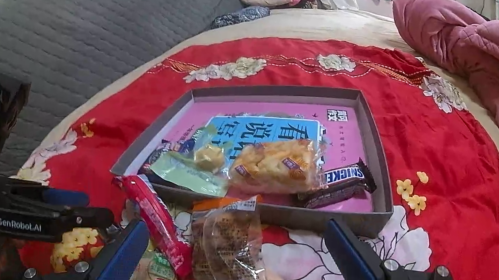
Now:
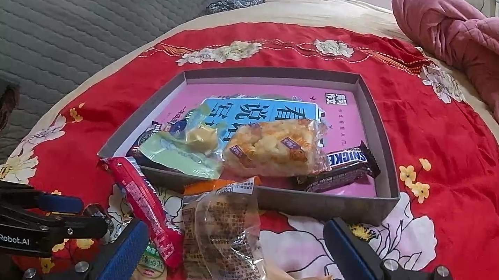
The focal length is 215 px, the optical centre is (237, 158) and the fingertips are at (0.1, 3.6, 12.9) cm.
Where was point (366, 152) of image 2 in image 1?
[363, 168]
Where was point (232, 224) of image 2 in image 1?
[236, 237]
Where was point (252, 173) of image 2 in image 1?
[255, 191]
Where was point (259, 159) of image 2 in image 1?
[262, 178]
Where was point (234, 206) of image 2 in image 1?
[238, 222]
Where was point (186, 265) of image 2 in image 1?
[194, 274]
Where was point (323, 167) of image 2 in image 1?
[320, 185]
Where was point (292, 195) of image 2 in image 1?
[291, 212]
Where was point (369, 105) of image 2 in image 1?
[369, 121]
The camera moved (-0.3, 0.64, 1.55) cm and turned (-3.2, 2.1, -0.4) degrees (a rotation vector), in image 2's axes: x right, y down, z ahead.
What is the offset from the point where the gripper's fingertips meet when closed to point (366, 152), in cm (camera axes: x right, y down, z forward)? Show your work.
In image 1: (363, 168)
Lens distortion: noticeable, but triangulation still works here
Without the rotation = (363, 168) rotated by (3.2, -2.1, 0.4) degrees = (352, 157)
Parallax in x = 352 - 366 = -14 px
Pixels from centre = 352 - 237 = 115 px
Depth = (focal length × move right - pixels from centre × move ahead) / parallax = (215 × (-0.3) - 115 × 1.55) / (-14) = (-64.5 - 178.25) / (-14) = -242.75 / (-14) = 17.3 cm
Right of the camera ≈ 11.9 cm
Down from the camera ≈ -0.6 cm
From the fingertips = (right, down, depth) - fingertips = (11.9, -0.6, 17.3) - (0.1, 3.6, 12.9) = (11.8, -4.2, 4.4) cm
Would closing now pinch that exact spot? no
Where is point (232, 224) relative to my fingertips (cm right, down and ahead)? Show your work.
In image 1: (236, 237)
Lens distortion: small
Without the rotation = (236, 237) rotated by (3.2, -2.1, 0.4) degrees = (228, 224)
Parallax in x = 228 - 232 = -4 px, too small to triangulate
Depth ≈ 13.3 cm
Right of the camera = (x - centre x) × depth / focal length = (232 - 237) × 13.3 / 215 = -0.3 cm
Down from the camera = (y - centre y) × depth / focal length = (224 - 158) × 13.3 / 215 = 4.1 cm
From the fingertips = (right, down, depth) - fingertips = (-0.3, 4.1, 13.3) - (0.1, 3.6, 12.9) = (-0.4, 0.5, 0.4) cm
Would closing now pinch that exact spot? yes
